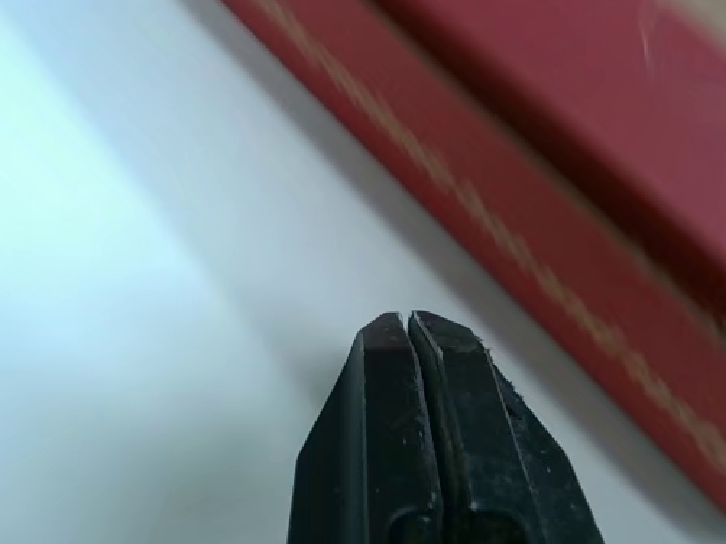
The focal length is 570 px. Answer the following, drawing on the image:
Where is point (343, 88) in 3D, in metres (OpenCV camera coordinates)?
(-0.005, -0.044, 0.137)

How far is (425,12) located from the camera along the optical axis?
0.105 metres

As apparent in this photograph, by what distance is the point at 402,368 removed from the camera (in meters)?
0.072

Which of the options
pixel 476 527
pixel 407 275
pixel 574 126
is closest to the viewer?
pixel 476 527

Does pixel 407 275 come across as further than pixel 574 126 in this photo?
Yes

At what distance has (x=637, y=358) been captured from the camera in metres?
0.114

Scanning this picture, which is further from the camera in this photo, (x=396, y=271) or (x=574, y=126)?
(x=396, y=271)

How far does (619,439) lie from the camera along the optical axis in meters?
0.130

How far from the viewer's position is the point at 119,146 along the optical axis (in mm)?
139

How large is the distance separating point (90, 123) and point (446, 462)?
0.124 metres

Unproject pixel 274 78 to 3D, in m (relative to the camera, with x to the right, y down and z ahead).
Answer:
(-0.025, -0.053, 0.159)

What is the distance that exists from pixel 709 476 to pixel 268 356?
3.82 inches

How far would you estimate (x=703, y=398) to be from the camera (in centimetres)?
10.7

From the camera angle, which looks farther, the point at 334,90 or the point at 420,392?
the point at 334,90

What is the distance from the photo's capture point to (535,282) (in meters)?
0.123

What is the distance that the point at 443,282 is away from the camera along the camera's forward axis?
0.456ft

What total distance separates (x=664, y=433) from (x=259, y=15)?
0.448 feet

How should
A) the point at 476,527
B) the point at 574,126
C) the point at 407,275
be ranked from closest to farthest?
the point at 476,527 → the point at 574,126 → the point at 407,275

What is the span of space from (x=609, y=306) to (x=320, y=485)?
7.3cm

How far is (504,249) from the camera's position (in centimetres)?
12.5

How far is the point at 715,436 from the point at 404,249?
2.97 inches

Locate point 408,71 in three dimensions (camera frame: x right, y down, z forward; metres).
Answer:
(0.009, -0.041, 0.117)

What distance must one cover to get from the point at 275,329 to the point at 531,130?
66 mm
